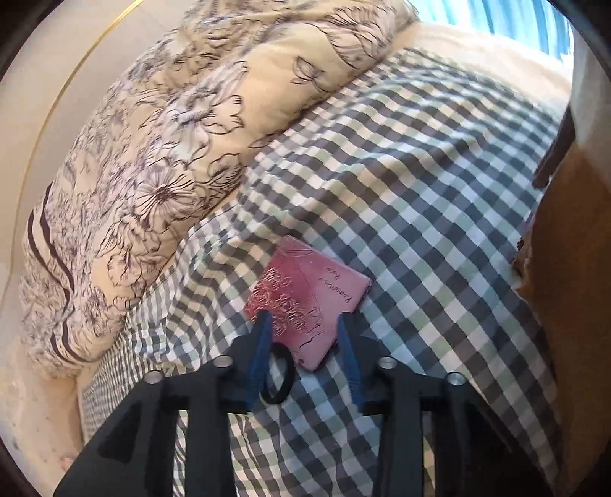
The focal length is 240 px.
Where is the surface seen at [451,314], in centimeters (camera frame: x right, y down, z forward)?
(6.9, 2.7, 9.4)

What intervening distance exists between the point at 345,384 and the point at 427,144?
0.501 feet

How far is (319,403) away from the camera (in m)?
0.11

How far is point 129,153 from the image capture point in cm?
28.5

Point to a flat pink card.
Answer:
(306, 298)

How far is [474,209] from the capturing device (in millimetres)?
103

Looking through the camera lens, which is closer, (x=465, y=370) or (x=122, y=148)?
(x=465, y=370)

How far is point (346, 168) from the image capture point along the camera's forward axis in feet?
0.47

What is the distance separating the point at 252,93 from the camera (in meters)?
0.19

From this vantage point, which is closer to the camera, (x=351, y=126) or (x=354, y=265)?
(x=354, y=265)

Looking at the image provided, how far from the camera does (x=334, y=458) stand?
91mm

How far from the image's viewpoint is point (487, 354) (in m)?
0.08

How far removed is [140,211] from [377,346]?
0.27m

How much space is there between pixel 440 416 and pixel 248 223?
0.16 metres

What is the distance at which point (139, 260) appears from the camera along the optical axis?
0.25 m

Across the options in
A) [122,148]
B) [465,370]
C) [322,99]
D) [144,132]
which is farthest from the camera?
[122,148]

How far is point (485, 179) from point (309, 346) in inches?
5.53

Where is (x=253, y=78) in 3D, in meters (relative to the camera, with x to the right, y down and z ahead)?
(-0.051, -0.176, 0.180)

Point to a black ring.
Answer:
(279, 379)
